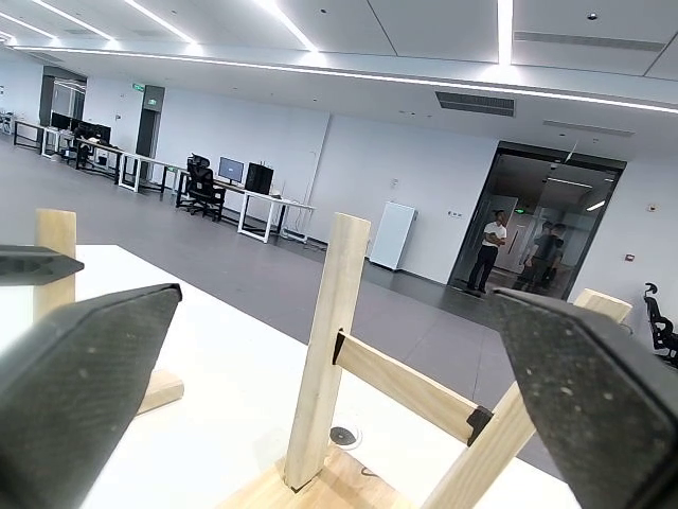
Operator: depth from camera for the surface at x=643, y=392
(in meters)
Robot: 0.048 meters.
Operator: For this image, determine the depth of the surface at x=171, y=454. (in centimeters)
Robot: 27.0 centimeters.
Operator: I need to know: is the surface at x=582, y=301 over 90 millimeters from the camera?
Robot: Yep.
